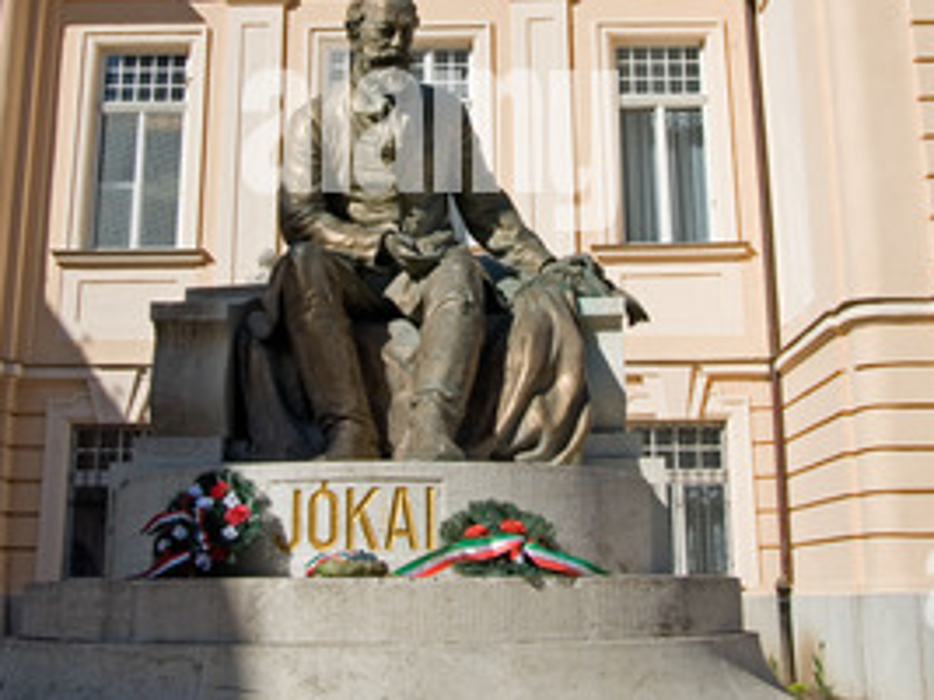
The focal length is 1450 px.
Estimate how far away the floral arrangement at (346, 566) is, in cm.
516.2
